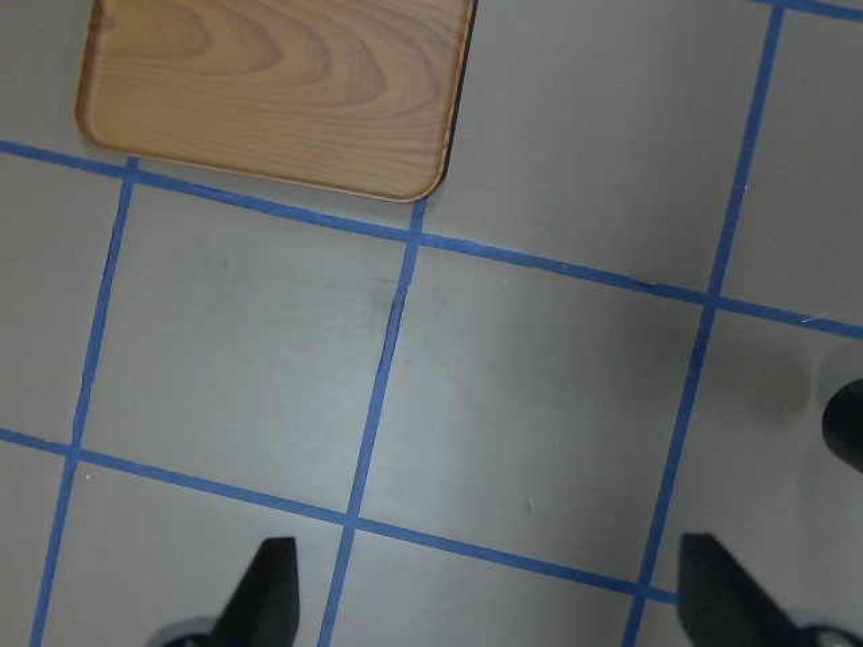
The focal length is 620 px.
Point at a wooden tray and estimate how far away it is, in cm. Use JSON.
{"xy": [271, 74], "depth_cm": 50.8}
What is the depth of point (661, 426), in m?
0.498
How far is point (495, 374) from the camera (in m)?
0.505
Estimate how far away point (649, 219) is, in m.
0.495
